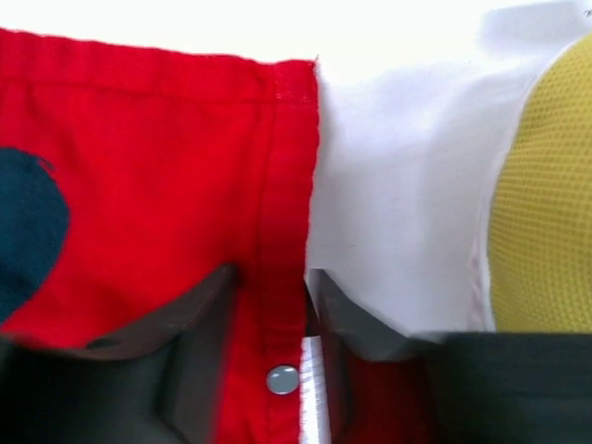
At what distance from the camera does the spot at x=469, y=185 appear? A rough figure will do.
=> 17cm.
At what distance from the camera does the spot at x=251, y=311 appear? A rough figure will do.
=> 16cm.
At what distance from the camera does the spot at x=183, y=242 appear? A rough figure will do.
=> 16cm.
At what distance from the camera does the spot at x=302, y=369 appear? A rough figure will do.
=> 16cm.
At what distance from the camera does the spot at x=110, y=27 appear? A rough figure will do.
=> 16cm.
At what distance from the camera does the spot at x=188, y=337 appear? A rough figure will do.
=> 8cm.
